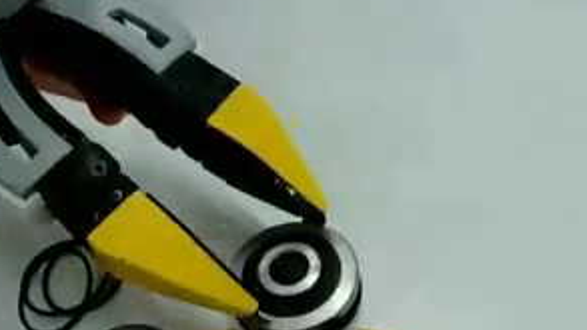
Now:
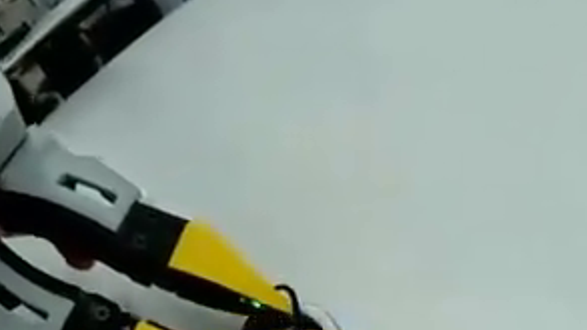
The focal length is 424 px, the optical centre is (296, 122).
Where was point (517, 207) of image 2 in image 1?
[550, 199]
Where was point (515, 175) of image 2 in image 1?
[554, 168]
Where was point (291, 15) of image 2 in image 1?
out of view
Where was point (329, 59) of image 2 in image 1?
[391, 9]
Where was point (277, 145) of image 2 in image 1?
[319, 70]
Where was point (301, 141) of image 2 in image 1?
[345, 73]
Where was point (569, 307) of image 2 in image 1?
[580, 312]
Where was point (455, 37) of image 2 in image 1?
[521, 27]
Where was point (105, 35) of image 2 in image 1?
out of view
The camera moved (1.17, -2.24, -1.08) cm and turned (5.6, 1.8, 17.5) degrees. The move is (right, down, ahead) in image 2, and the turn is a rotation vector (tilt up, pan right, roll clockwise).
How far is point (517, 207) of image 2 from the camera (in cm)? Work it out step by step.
In image 1: (550, 199)
Lens distortion: too large to triangulate
Depth ≈ 16.2 cm
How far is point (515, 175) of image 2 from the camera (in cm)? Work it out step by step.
In image 1: (554, 168)
Lens distortion: too large to triangulate
Depth ≈ 17.5 cm
